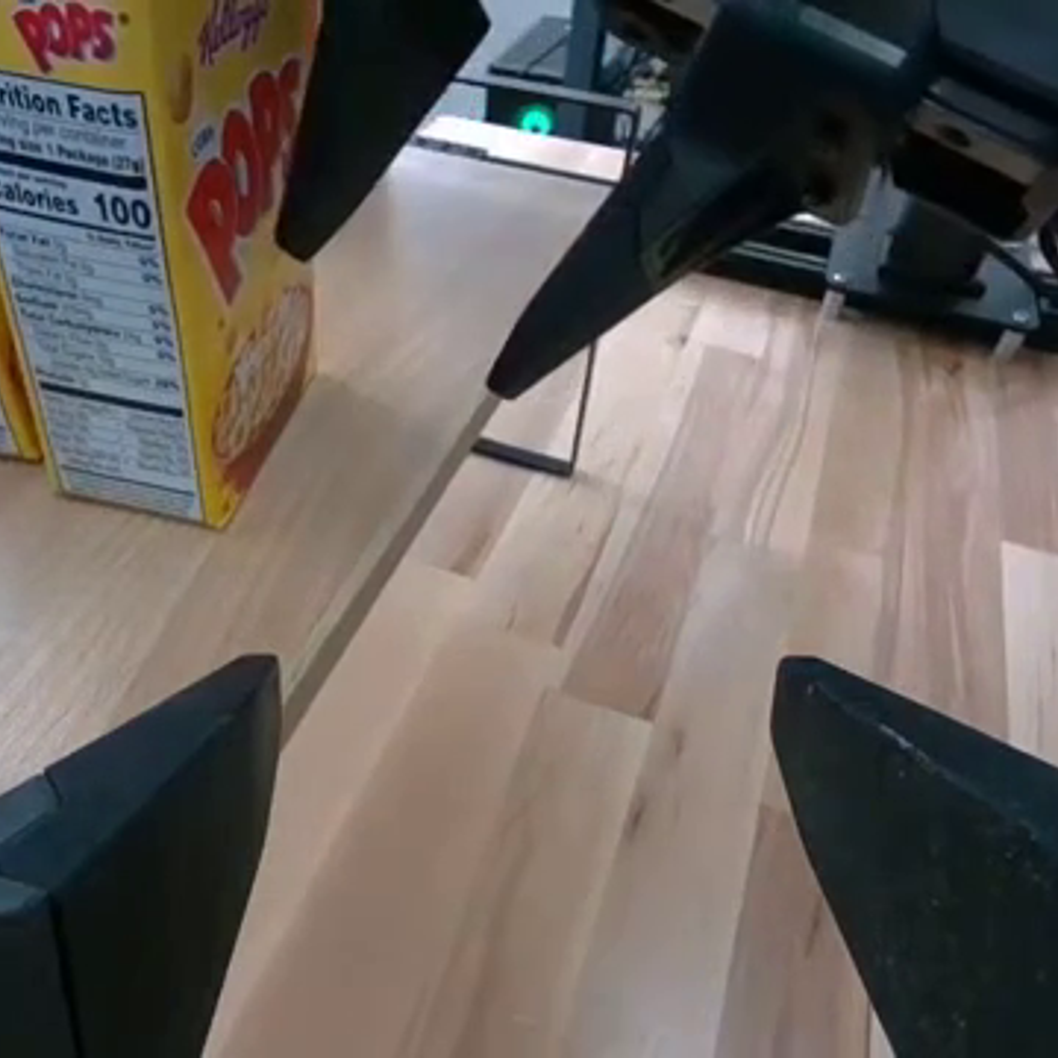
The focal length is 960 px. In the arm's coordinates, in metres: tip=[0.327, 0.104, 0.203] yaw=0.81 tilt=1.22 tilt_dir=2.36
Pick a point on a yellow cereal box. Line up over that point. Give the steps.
Yellow cereal box: pixel (130, 98)
Where the gripper would land: below the image
Offset right in the image ≈ -0.063 m
Offset up in the image ≈ 0.094 m
Image right, in the arm's axes = (cos(yaw), sin(yaw)) = (cos(0.81), sin(0.81)) = (0.689, 0.724)
Image up, in the arm's axes = (-sin(yaw), cos(yaw)) = (-0.724, 0.689)
Move = offset right × image right + offset up × image up = -0.063 × (0.689, 0.724) + 0.094 × (-0.724, 0.689) = (-0.111, 0.019) m
Target = tip + move = (0.327, 0.104) + (-0.111, 0.019) = (0.216, 0.123) m
Distance to move = √((-0.111)² + 0.019²) = 0.113 m
Lined up before the move (within 0.02 m)? 0.113 ≥ 0.02, so no
